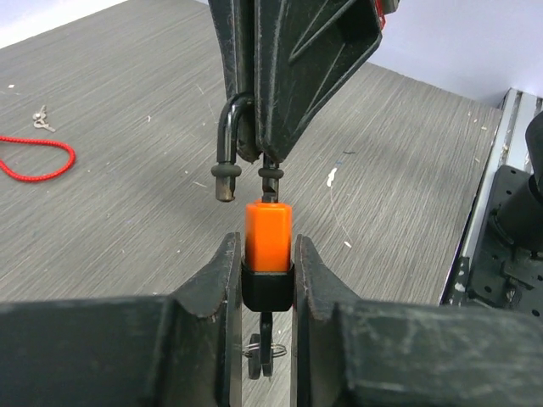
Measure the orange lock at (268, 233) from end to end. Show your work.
Physical size ≈ 2.6 cm
Edges: (268, 203), (268, 271)
Size in pixels = 271 − 203 = 68 px
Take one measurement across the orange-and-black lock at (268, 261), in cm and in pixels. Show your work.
Physical size ≈ 4.2 cm
Edges: (268, 203), (268, 311)
Size in pixels = 311 − 203 = 108 px
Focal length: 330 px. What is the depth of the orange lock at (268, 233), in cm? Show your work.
Depth = focal length × physical size / size in pixels = 330 × 2.6 / 68 = 12.6 cm
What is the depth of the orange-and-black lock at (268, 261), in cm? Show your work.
Depth = focal length × physical size / size in pixels = 330 × 4.2 / 108 = 12.8 cm
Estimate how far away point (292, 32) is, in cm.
11.7
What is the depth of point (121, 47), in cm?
54.0
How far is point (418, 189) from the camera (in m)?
0.383
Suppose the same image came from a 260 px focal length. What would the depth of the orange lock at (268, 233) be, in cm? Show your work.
Depth = focal length × physical size / size in pixels = 260 × 2.6 / 68 = 9.9 cm
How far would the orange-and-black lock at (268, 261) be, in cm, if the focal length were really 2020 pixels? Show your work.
Depth = focal length × physical size / size in pixels = 2020 × 4.2 / 108 = 78.6 cm
